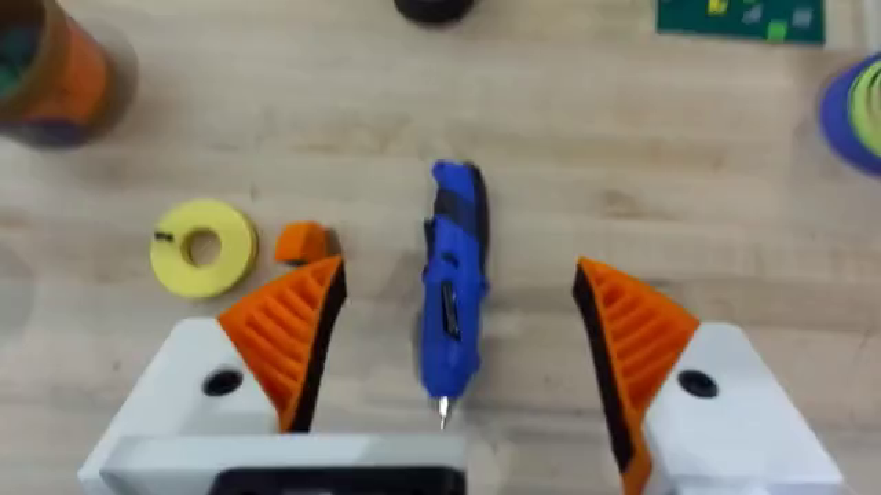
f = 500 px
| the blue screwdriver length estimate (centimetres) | 21 |
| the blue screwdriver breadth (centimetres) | 5 |
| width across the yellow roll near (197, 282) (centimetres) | 9 |
